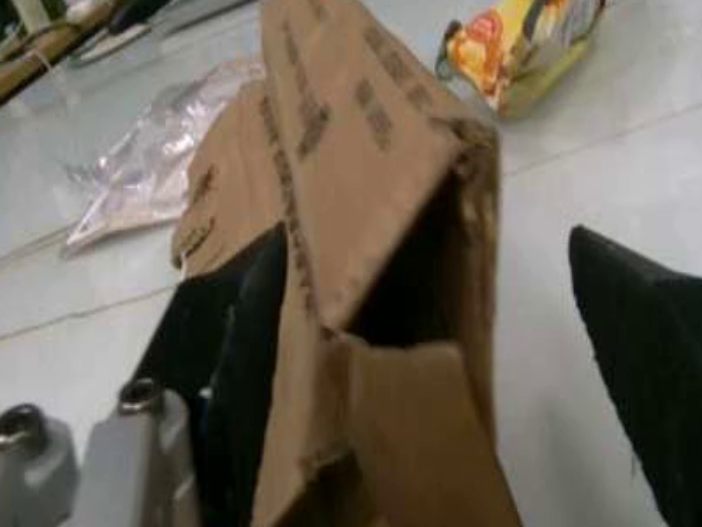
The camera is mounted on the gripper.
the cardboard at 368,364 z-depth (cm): 9.6
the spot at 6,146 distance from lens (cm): 64.2
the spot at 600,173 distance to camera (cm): 20.2
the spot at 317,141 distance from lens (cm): 14.0
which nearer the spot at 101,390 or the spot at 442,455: spot at 442,455
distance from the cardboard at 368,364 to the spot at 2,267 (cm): 36.7
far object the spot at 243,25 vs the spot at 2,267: spot at 243,25
